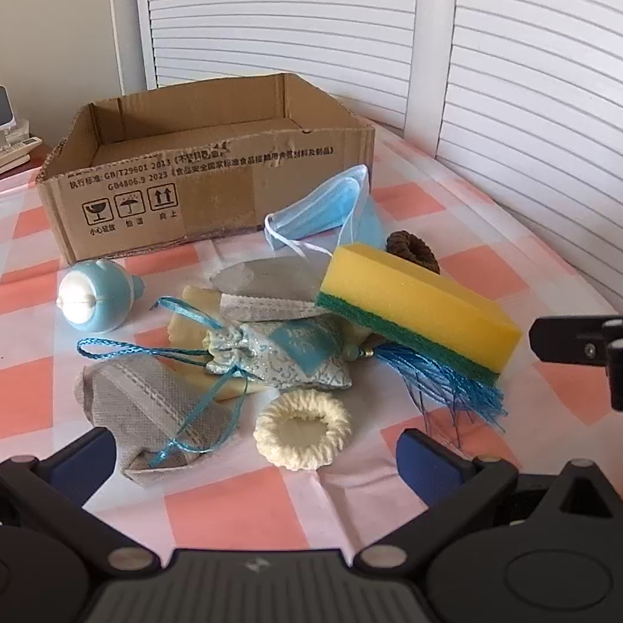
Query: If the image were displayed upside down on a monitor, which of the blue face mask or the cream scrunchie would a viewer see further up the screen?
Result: The cream scrunchie
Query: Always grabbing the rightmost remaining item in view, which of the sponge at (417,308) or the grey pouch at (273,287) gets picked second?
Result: The grey pouch
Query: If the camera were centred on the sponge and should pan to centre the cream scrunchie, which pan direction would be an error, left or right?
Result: Right
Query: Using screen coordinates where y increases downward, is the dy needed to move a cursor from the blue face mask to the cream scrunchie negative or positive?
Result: Positive
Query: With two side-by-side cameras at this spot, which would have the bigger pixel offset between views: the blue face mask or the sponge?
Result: The sponge
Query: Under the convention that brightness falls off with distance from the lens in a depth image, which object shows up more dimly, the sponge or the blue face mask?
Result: The blue face mask
